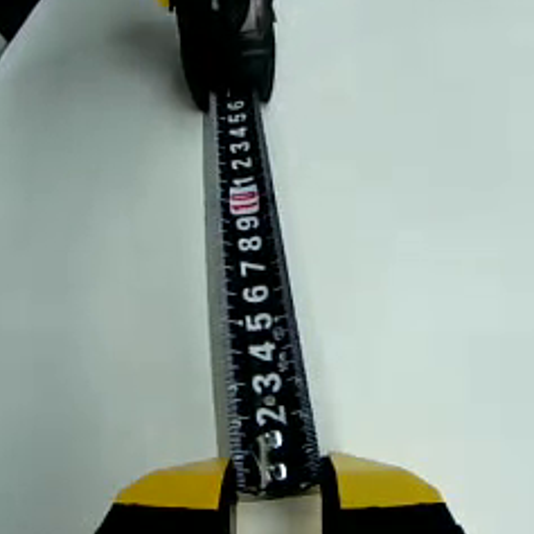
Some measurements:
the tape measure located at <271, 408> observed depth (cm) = 12.6
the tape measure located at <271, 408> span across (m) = 0.022
